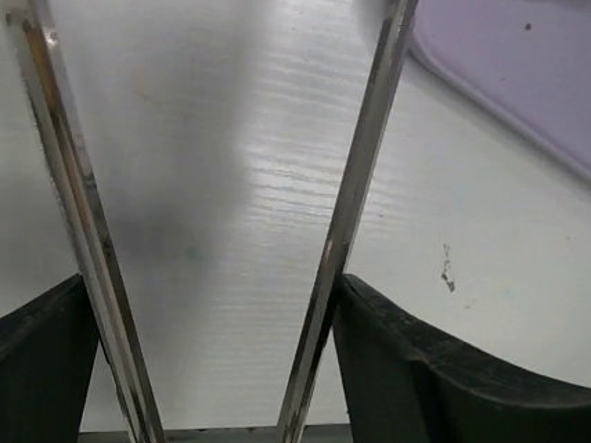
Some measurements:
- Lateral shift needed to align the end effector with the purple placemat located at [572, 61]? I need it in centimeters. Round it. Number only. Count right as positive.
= 13
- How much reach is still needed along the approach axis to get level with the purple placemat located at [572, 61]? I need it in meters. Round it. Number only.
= 0.09
